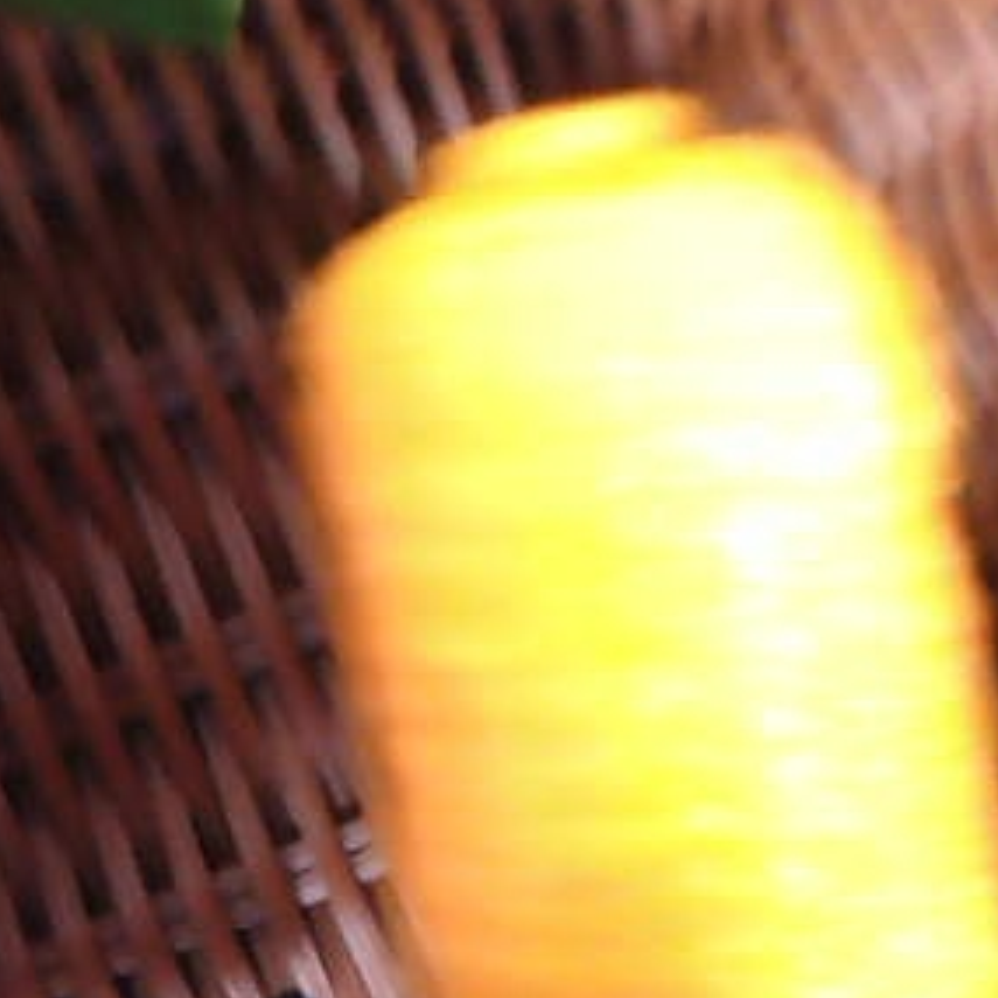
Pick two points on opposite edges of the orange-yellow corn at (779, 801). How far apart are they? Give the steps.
Physical span ≈ 4.3 cm
Opposite edges: (394, 864), (995, 767)
Span in pixels = sqrt((995 - 394)^2 + (864 - 767)^2) = 609 px
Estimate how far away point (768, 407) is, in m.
0.10
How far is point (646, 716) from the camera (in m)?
0.10
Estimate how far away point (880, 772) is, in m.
0.10
